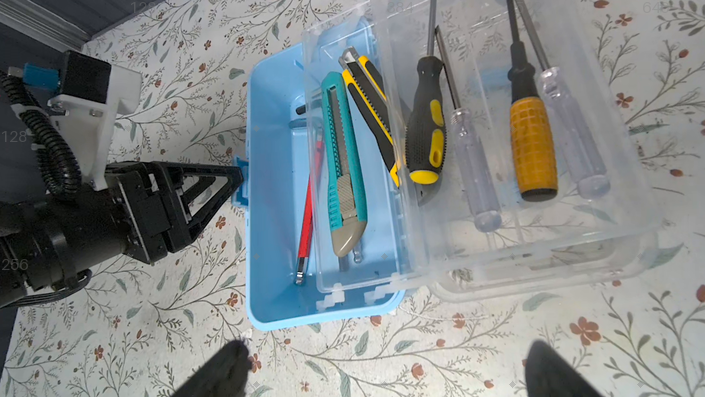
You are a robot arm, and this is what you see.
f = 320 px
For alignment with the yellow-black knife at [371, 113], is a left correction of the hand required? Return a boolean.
True
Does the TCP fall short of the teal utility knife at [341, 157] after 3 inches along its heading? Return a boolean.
True
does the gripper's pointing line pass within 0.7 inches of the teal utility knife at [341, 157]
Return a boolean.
False
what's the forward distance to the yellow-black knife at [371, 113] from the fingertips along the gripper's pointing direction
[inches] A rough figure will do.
8 inches
